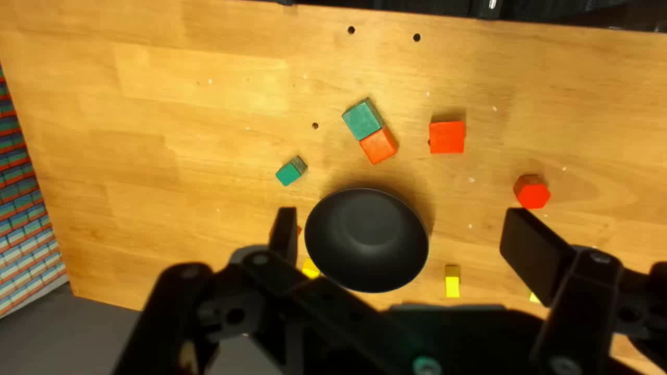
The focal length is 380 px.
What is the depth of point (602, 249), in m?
0.519
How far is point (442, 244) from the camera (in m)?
0.572
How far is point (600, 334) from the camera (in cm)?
7.8
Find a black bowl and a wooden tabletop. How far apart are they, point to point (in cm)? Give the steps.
Black bowl: at (371, 221), depth ≈ 58.0 cm
Wooden tabletop: at (156, 200), depth ≈ 66.5 cm
Offset in the image plane ≈ 36.7 cm
Depth offset = 66.5 - 58.0 = 8.5 cm
Straight-line distance = √(offset in the image plane² + depth offset²) = √(36.7² + 8.5²) = 37.7 cm
